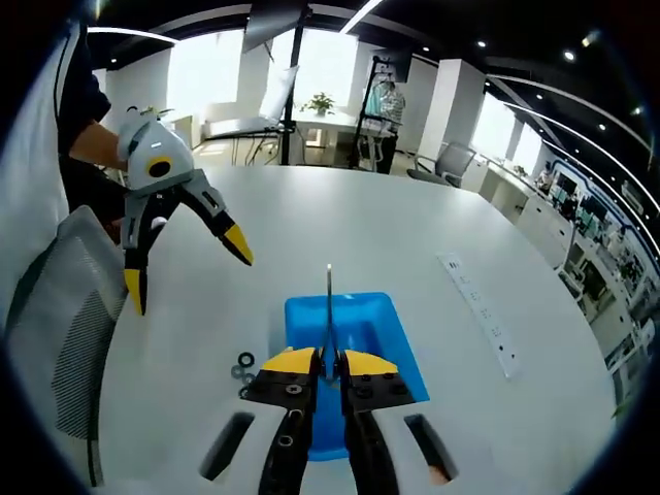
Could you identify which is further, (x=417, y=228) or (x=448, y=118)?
(x=448, y=118)

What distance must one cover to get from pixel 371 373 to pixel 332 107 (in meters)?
3.405

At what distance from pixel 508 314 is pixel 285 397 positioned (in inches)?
17.84

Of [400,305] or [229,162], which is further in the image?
[229,162]

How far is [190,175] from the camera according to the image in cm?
19.4

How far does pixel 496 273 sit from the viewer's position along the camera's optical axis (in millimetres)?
406

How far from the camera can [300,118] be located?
2.031 m

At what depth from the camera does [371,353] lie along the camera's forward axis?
242 mm

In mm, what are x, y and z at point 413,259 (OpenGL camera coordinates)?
(157, -13, -398)

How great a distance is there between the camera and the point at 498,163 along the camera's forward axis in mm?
3323

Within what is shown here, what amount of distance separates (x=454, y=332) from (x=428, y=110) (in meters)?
4.705

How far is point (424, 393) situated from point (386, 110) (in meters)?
1.977

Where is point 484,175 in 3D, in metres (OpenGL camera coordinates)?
(2.034, 1.018, -2.248)

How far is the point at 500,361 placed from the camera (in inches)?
9.25

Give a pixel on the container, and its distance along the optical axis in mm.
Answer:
[307,323], 251 mm

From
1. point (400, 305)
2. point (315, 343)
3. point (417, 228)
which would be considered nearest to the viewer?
point (315, 343)

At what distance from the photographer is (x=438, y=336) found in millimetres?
270

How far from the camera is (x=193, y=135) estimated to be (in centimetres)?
301.7

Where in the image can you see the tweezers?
[329,308]
